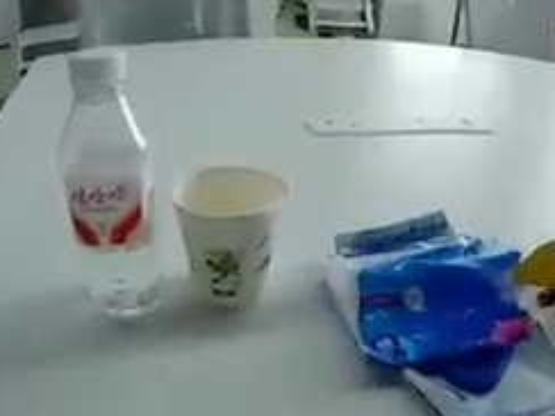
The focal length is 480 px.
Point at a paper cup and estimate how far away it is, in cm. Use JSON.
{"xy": [228, 260], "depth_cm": 29.9}
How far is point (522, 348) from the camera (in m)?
0.308
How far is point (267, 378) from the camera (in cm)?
28.5
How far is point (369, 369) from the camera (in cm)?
29.7
